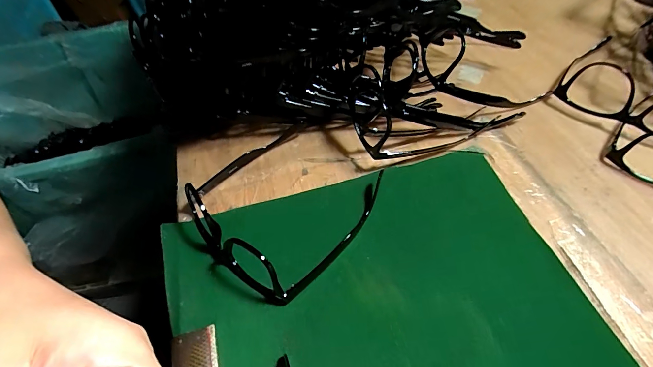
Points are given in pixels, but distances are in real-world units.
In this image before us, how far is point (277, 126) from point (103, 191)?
375 millimetres

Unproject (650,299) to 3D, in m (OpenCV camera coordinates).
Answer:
(0.251, 0.090, 0.257)

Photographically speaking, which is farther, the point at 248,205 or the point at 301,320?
the point at 248,205

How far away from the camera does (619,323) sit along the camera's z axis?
0.249 m

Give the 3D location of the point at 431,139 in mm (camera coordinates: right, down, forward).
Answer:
(119, -50, 374)

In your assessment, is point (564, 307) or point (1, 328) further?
point (564, 307)

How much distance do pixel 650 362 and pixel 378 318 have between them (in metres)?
0.189

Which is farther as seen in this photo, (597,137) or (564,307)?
(597,137)

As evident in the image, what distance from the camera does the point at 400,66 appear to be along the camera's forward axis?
458 millimetres

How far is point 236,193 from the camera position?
1.137 feet

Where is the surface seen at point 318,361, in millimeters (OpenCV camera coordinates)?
(-6, 132, 244)

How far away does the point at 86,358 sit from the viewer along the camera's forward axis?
11.9 centimetres

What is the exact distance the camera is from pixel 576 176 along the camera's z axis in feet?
1.079

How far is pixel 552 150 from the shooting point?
1.151ft

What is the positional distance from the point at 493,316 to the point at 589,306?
0.248ft

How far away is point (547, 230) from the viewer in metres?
0.297

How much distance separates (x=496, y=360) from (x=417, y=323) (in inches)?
2.28

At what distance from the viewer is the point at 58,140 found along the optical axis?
88.8 cm

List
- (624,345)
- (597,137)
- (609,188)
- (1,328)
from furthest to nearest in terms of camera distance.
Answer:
(597,137) > (609,188) > (624,345) > (1,328)

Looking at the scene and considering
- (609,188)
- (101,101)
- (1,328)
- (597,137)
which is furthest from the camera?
(101,101)

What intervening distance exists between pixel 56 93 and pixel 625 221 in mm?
1135

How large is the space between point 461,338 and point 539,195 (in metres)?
0.165

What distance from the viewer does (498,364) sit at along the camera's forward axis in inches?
9.32
